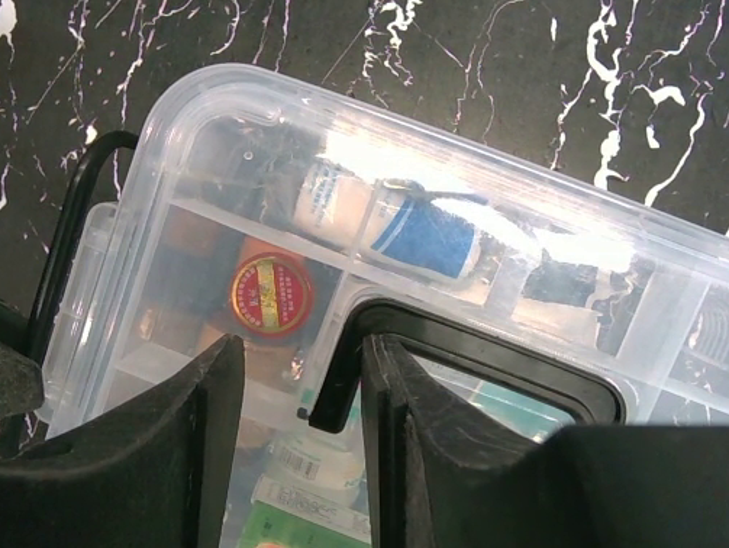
The handle seen at (492, 348) appears at a camera distance of 15 centimeters.
The camera sees point (609, 155) at a depth of 28 centimeters.
The estimated depth of point (177, 390) from the camera is 10 centimeters.
Of the two, point (560, 108) and point (578, 402), the farther is point (560, 108).
Point (393, 225) sits deeper in the scene than point (390, 429), by 6 centimeters.
